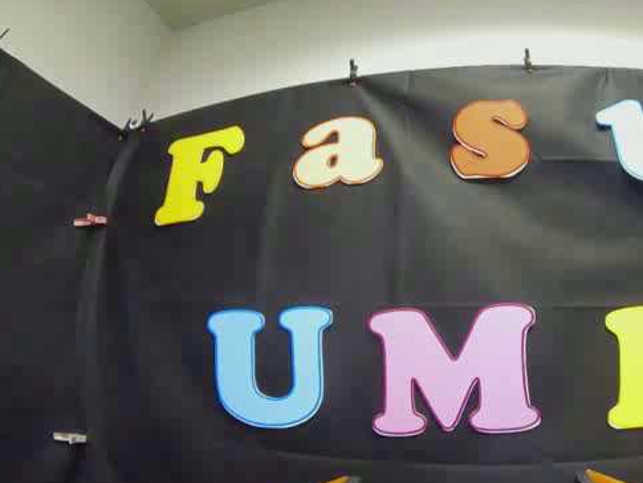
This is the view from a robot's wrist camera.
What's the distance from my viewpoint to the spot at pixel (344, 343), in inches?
36.4in.
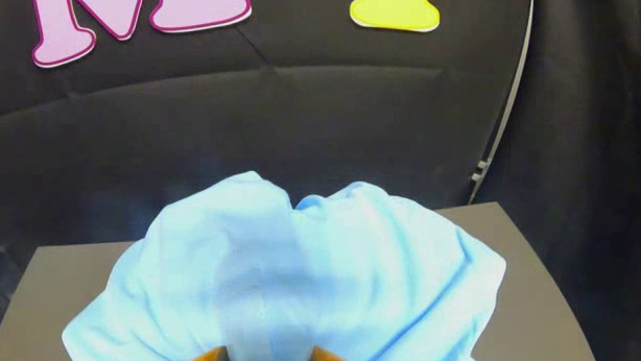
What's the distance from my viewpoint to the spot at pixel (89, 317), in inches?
5.1in.
